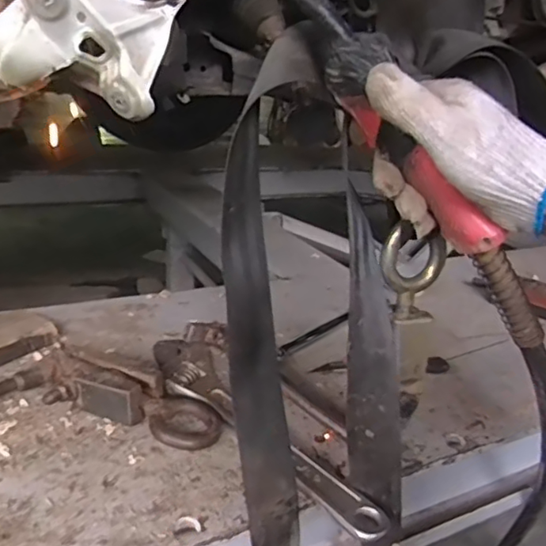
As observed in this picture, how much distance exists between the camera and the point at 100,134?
1899 millimetres

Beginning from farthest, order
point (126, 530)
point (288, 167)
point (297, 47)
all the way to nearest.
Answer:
point (288, 167) → point (126, 530) → point (297, 47)

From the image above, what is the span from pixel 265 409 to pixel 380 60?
27.3cm

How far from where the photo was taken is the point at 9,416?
578 millimetres

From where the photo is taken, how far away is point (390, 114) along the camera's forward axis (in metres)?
0.36

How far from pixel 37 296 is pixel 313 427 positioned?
6.162ft

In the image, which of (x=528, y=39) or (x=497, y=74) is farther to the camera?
(x=528, y=39)

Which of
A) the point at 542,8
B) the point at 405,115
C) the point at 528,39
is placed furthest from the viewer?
the point at 528,39

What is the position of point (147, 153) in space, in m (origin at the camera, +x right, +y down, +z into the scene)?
(-0.412, -0.394, 1.907)

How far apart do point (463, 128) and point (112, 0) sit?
23.9 cm

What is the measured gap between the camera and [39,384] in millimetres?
596

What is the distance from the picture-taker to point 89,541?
435 millimetres

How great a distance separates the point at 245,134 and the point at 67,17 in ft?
0.43

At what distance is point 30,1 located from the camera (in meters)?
0.36

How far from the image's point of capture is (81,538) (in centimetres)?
44.0

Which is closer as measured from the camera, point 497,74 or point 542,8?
point 497,74

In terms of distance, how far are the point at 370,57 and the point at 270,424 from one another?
284 millimetres

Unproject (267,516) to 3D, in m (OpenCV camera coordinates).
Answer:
(-0.004, 0.206, 0.464)

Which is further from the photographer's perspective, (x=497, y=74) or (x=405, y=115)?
(x=497, y=74)

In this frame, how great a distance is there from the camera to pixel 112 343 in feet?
2.42

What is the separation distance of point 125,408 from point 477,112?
0.42 metres

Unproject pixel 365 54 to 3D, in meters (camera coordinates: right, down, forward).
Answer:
(0.060, -0.141, 0.369)

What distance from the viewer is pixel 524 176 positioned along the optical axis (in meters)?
0.34
